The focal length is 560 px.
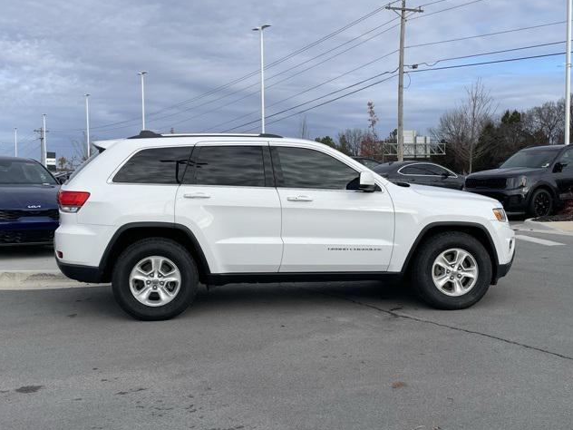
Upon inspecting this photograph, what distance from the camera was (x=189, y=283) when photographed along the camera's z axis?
5.62 metres

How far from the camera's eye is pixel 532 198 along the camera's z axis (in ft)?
46.7

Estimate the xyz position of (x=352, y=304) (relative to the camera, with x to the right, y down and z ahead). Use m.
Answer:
(0.75, 1.02, 6.44)

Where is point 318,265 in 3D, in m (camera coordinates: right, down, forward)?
(0.33, 0.52, 5.79)

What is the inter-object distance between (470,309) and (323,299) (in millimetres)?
1659

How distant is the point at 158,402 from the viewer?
12.6 ft

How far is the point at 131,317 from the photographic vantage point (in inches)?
230

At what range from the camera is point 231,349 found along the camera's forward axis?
4.90 meters

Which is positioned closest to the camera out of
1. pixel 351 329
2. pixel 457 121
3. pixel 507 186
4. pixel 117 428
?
pixel 117 428

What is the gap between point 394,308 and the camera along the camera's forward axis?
20.4 ft

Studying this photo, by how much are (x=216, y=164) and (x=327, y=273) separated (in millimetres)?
1613

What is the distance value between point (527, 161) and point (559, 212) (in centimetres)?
163

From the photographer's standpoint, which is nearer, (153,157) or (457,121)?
(153,157)

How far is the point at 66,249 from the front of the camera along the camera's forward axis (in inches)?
219

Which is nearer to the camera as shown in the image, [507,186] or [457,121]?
[507,186]

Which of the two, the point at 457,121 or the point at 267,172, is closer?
the point at 267,172

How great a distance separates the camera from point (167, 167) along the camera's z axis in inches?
226

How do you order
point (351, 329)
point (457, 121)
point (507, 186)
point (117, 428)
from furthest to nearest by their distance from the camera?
point (457, 121), point (507, 186), point (351, 329), point (117, 428)

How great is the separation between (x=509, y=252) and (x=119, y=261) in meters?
4.14

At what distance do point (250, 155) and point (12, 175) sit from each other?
653cm

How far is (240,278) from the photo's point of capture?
18.8 ft

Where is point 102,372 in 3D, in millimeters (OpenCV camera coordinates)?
(-1434, 1229, 4393)

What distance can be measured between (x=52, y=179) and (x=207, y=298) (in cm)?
576
